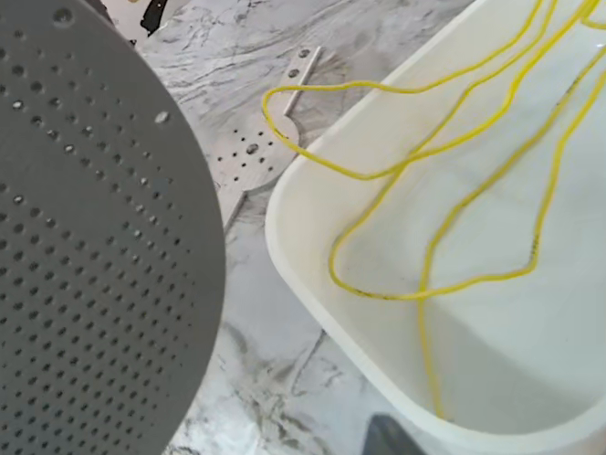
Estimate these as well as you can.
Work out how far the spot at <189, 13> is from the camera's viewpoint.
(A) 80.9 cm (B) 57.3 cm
B
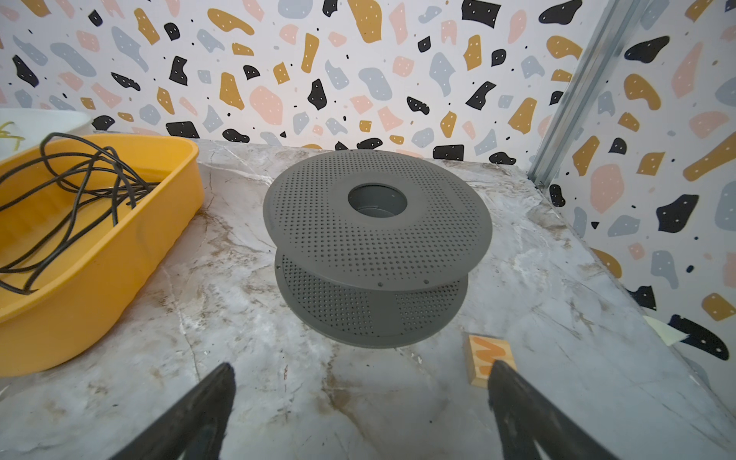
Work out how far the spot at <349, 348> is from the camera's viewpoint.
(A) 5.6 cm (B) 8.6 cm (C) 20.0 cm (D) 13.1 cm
C
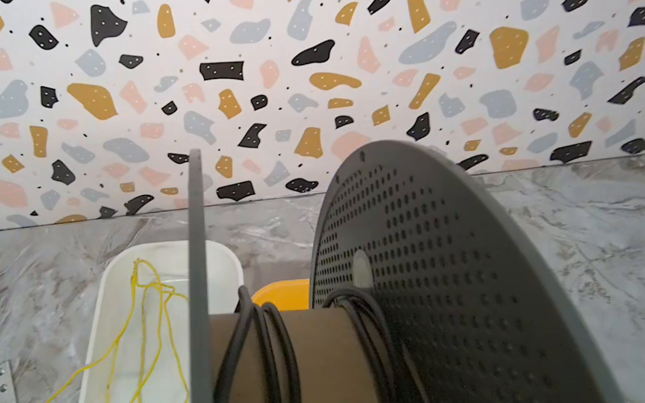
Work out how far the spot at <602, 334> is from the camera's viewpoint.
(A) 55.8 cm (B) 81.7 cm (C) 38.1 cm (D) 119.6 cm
A
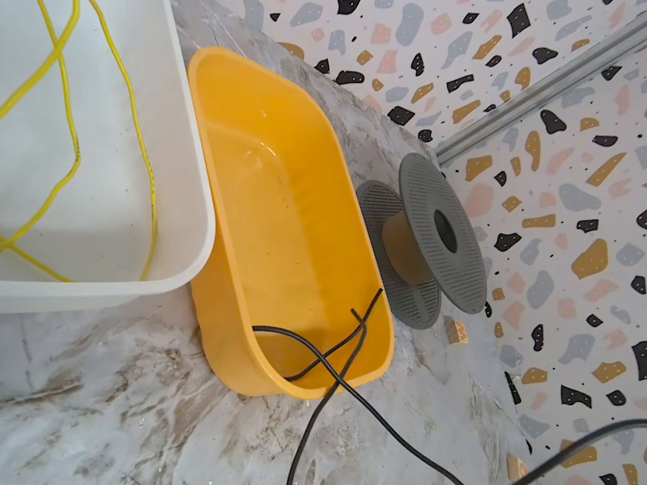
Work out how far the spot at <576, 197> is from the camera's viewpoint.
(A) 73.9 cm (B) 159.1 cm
A
